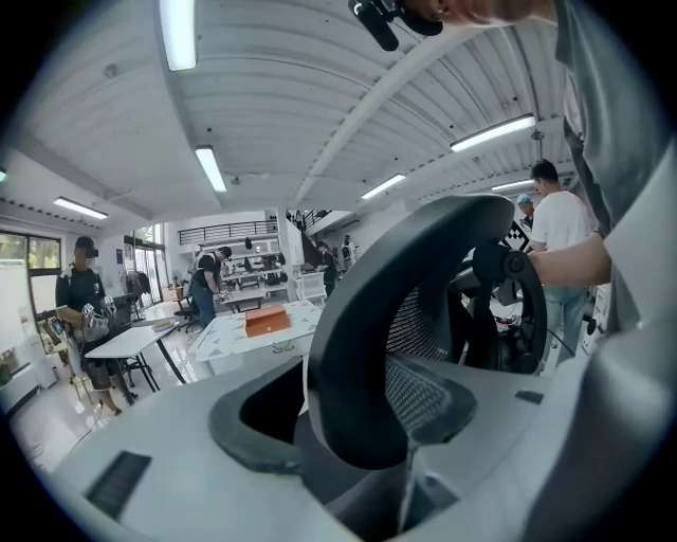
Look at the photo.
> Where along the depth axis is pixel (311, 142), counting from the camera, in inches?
77.7 in.
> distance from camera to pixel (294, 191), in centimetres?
360.7 cm.
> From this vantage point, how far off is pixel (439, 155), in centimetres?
232.2 cm.
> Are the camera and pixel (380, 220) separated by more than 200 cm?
Yes.
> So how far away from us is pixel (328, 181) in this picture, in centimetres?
331.9 cm.
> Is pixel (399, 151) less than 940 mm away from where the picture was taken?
No.
